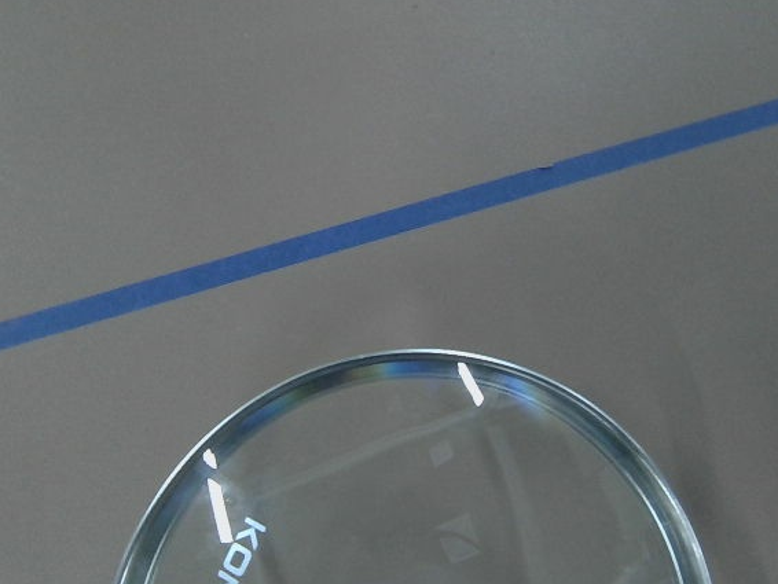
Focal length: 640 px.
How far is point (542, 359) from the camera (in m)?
0.244
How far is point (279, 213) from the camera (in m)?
0.244
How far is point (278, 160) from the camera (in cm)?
24.6
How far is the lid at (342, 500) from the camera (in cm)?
20.8
